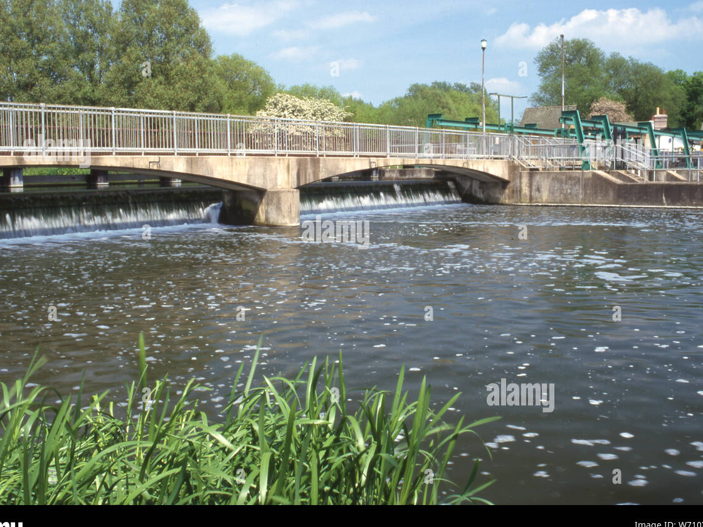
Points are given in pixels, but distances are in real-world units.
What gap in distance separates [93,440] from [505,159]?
38851mm

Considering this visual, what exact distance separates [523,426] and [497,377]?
1.42m

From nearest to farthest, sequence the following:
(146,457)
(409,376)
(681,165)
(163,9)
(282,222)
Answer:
(146,457), (409,376), (282,222), (681,165), (163,9)

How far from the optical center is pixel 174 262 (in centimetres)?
1723

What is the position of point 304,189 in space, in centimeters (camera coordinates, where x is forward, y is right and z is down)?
(3399, -196, -308)

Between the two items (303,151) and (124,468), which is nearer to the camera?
(124,468)

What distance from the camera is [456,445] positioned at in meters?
6.09

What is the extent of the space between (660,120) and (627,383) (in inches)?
3010

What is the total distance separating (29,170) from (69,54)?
501 inches

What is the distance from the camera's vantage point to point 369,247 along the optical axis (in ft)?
67.3

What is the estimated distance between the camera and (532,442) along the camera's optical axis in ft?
20.3

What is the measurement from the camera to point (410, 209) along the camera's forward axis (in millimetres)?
38025

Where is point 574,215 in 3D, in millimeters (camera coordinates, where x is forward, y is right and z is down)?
(32834, 8925, -1931)

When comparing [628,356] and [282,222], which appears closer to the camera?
[628,356]

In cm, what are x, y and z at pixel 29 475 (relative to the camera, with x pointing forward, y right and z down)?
(384, -152, 101)

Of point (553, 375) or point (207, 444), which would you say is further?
point (553, 375)

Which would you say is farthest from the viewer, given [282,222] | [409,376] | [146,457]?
[282,222]

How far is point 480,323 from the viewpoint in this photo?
10607mm

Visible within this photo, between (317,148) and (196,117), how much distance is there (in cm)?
509

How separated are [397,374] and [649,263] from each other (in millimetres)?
10643

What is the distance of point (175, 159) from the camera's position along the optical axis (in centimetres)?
2382

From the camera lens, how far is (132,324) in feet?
34.5

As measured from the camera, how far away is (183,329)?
10.3 meters
